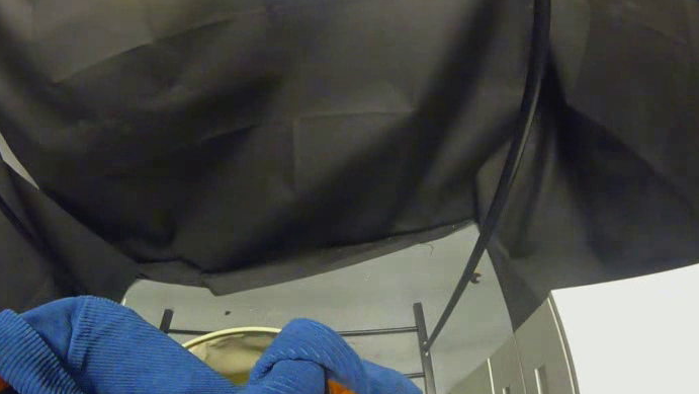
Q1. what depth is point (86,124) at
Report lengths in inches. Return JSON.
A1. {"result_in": 25}

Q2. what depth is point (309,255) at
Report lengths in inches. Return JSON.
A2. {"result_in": 43}

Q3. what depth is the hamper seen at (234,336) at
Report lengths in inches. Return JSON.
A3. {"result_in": 16}

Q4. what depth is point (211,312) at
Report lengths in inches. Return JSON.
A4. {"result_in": 38}

